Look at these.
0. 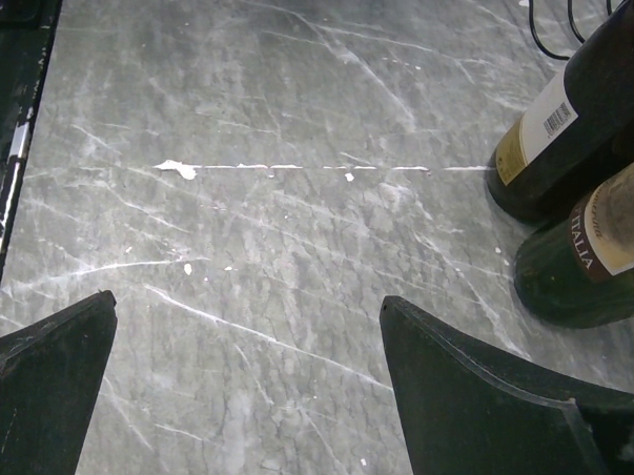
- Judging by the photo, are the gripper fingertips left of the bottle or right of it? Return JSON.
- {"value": "left"}
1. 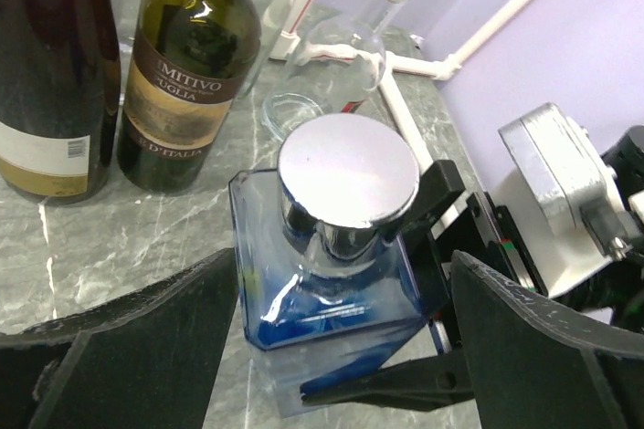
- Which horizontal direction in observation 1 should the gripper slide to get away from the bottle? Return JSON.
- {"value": "right"}
